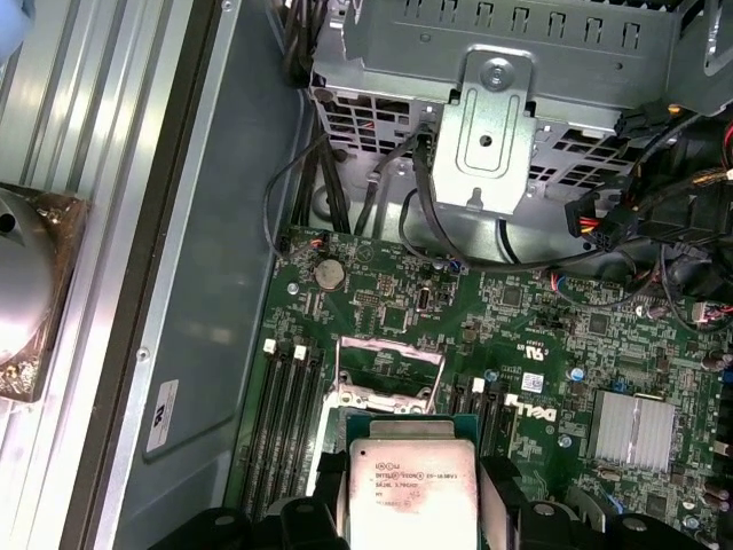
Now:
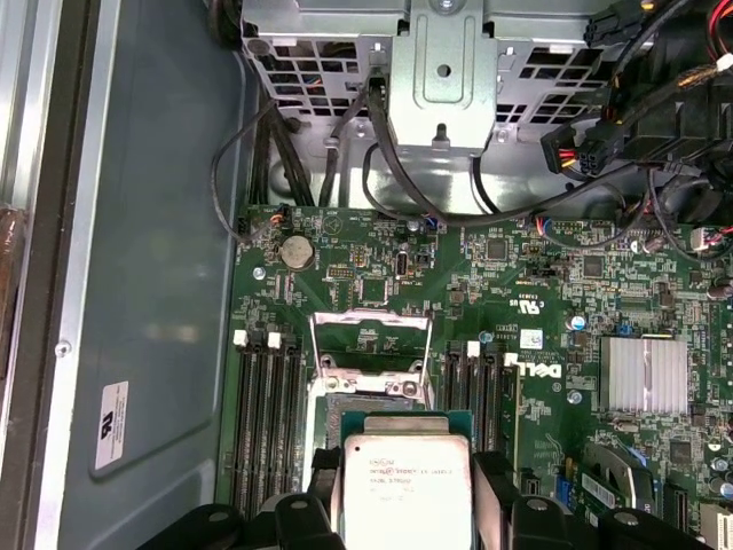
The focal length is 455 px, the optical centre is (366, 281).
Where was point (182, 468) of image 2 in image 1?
[206, 456]
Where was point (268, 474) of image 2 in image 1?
[278, 471]
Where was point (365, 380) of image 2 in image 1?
[377, 399]
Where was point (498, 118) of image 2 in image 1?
[529, 176]
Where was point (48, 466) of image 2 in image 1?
[120, 448]
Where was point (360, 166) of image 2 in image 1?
[397, 204]
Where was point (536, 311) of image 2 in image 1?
[540, 357]
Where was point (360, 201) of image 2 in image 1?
[392, 235]
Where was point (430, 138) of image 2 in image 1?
[465, 199]
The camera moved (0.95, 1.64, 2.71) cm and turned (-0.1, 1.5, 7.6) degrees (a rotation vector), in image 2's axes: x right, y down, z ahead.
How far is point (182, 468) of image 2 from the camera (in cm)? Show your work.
In image 1: (206, 456)
Lens distortion: small
Without the rotation = (206, 456) rotated by (0.1, -1.5, -7.6) degrees = (217, 477)
Disparity in x = 217 - 182 = 35 px
Pixels from centre = 217 - 366 = -149 px
Depth = (focal length × move right - pixels from centre × move ahead) / disparity = (455 × 0.95 - (-149) × 2.71) / 35 = (432.25 - (-403.79)) / 35 = 836.04 / 35 = 23.9 cm
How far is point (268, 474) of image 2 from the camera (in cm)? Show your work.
In image 1: (278, 471)
Lens distortion: small
Without the rotation = (278, 471) rotated by (0.1, -1.5, -7.6) degrees = (292, 482)
Disparity in x = 292 - 268 = 24 px
Pixels from centre = 292 - 366 = -74 px
Depth = (focal length × move right - pixels from centre × move ahead) / disparity = (455 × 0.95 - (-74) × 2.71) / 24 = (432.25 - (-200.54)) / 24 = 632.79 / 24 = 26.4 cm
